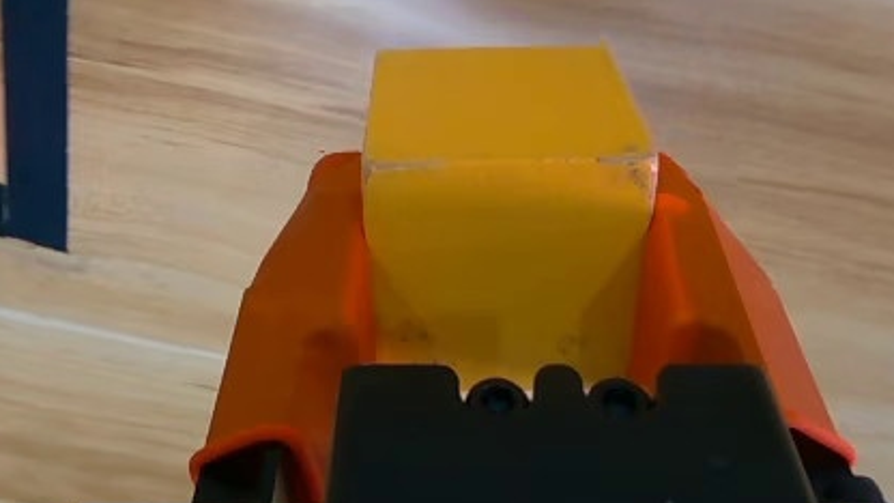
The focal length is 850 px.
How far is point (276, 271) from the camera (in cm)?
11.2
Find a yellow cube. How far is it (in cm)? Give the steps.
Location: (508, 160)
Opposite edges: (366, 217), (650, 217)
Size in the image = 650 - 366 = 284 px
Physical size ≈ 3.9 cm
Depth = focal length × physical size / size in the image = 850 × 3.9 / 284 = 11.7 cm
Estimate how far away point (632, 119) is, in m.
0.122
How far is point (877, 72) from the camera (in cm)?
22.1
